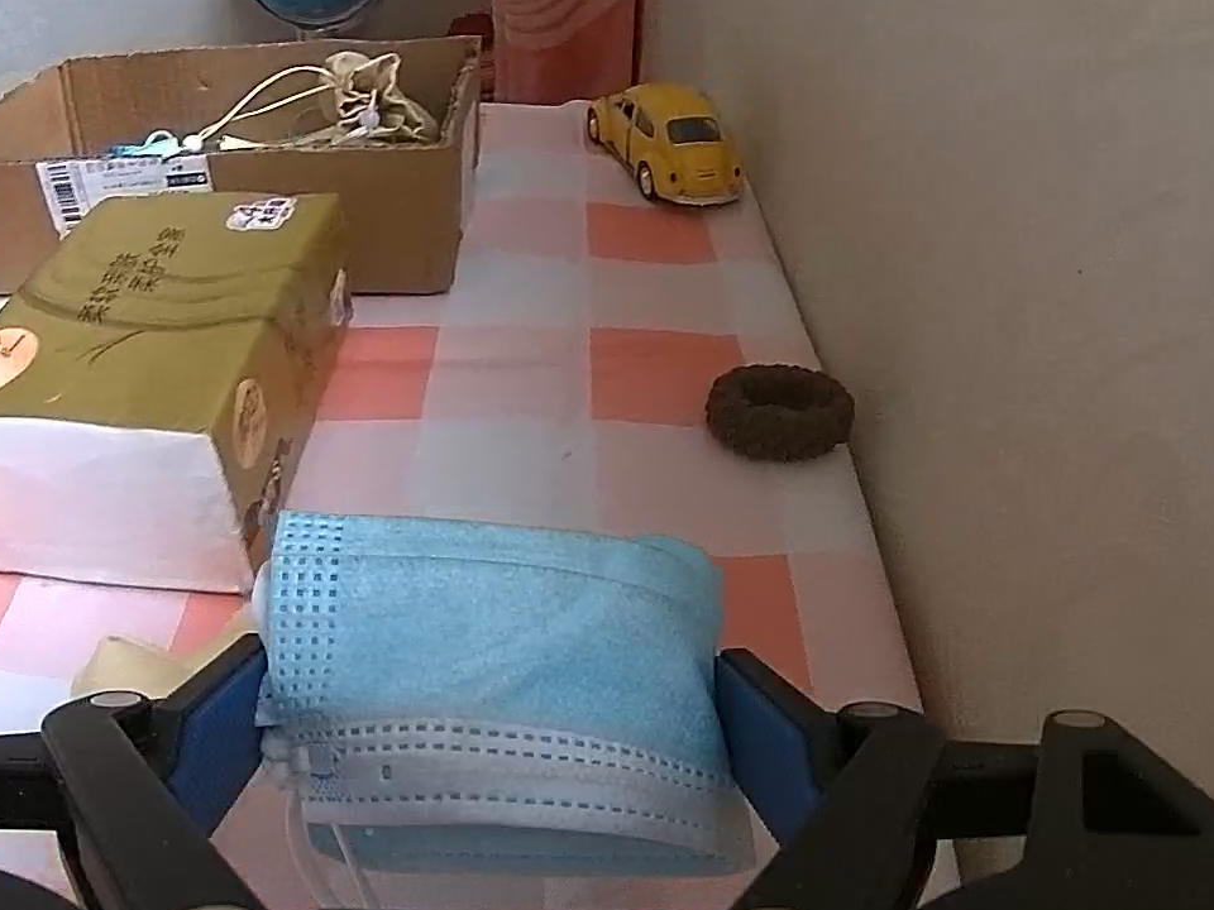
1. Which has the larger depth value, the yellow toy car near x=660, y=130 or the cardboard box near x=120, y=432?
Looks like the yellow toy car.
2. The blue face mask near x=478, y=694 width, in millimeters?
Around 60 mm across.
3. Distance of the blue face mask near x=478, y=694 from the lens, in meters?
Looks like 0.116 m.
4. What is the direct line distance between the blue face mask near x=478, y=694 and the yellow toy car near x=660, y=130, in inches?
About 14.4 in.
